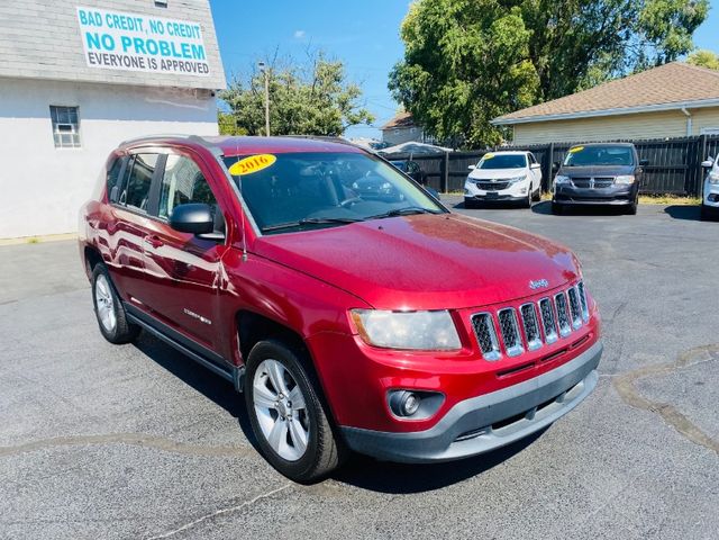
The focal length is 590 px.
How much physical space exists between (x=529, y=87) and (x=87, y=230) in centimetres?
2978

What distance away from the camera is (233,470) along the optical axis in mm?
3289

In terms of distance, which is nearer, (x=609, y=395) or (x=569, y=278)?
(x=569, y=278)

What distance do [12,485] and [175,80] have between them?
1466 centimetres

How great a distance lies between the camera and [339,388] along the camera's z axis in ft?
8.86

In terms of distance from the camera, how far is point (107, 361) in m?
5.17

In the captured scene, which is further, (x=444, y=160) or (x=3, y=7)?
(x=444, y=160)

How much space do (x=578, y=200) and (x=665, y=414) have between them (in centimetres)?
1149

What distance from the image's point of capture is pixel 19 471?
336 cm

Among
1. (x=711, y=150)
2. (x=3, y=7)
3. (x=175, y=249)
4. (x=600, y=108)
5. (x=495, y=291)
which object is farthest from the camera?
(x=600, y=108)

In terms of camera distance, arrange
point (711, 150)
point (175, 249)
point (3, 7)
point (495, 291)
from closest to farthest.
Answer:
point (495, 291) < point (175, 249) < point (3, 7) < point (711, 150)

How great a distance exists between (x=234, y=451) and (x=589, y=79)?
33397 millimetres

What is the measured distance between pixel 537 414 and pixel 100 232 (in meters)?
4.07

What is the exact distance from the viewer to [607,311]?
6207mm

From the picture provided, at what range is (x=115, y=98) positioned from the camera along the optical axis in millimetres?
15469

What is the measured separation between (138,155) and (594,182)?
12.2m

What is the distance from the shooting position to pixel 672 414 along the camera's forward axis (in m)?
3.81

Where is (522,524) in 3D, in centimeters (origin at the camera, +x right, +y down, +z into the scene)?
(76, 118, 274)

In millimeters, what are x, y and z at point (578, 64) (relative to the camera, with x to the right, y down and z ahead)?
(11704, -10982, 31609)

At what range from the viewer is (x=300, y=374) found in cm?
288

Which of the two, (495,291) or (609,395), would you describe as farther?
(609,395)

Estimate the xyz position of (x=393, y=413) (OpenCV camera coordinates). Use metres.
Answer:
(0.15, 0.63, 2.60)

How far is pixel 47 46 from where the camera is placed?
14.0 metres
